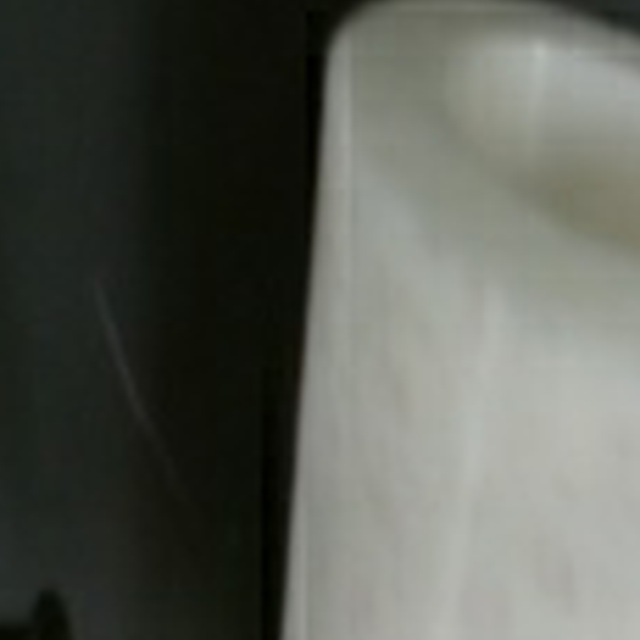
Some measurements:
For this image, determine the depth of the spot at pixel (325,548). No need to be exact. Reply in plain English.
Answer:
The range from the camera to the spot at pixel (325,548) is 3 in.
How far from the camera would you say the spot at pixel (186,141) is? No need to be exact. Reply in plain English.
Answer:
The camera is separated from the spot at pixel (186,141) by 4 in.
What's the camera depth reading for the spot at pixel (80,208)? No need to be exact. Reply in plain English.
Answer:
From where the picture was taken, the spot at pixel (80,208) is about 4 in away.
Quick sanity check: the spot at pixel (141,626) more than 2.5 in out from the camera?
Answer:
yes
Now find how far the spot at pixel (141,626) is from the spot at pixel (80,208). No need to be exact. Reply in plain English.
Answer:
The actual distance between the spot at pixel (80,208) and the spot at pixel (141,626) is close to 1 in.
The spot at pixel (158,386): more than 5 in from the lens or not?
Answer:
no
